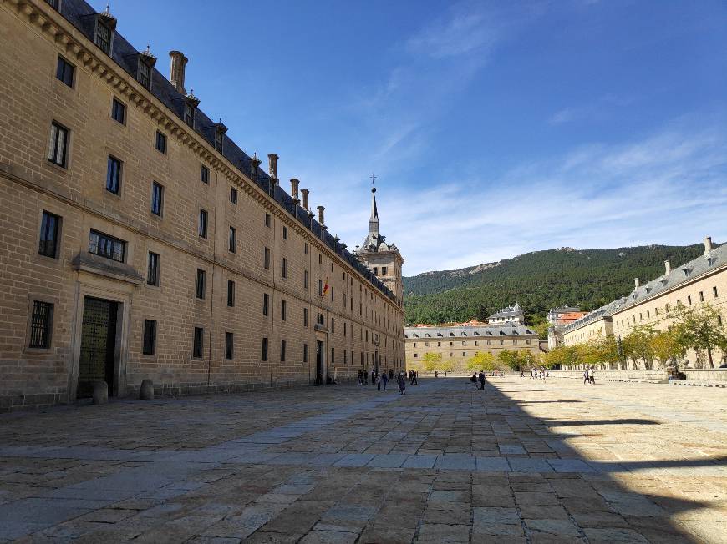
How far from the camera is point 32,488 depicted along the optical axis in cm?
562

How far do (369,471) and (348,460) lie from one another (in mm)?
886

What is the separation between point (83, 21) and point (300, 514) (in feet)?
72.2

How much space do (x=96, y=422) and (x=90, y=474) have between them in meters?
6.41

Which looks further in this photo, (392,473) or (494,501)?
(392,473)

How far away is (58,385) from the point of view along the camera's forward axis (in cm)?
1614

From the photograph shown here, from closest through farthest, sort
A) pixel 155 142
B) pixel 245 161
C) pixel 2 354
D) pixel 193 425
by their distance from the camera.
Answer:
1. pixel 193 425
2. pixel 2 354
3. pixel 155 142
4. pixel 245 161

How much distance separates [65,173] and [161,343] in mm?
8366

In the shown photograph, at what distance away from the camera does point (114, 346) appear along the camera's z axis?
19484mm

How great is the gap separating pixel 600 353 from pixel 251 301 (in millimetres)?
55891

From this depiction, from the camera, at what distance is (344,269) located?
174 feet

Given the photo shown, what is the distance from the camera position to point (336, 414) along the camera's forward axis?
49.3 ft

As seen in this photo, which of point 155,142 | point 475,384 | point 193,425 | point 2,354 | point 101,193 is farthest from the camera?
point 475,384

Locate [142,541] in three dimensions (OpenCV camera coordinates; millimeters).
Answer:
(-1781, 2172, 3891)

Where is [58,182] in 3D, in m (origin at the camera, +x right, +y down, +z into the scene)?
(-10.61, -3.12, 16.77)

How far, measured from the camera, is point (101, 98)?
1939cm

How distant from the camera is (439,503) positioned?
4.96 m

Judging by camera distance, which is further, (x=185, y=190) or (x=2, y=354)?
(x=185, y=190)

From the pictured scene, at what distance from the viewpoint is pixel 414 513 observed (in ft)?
15.1

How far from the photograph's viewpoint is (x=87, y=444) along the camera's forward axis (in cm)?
873

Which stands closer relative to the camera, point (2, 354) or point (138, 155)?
point (2, 354)

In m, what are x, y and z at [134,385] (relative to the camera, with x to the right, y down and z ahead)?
(-9.51, 4.73, 20.02)

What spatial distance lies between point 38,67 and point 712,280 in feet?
214
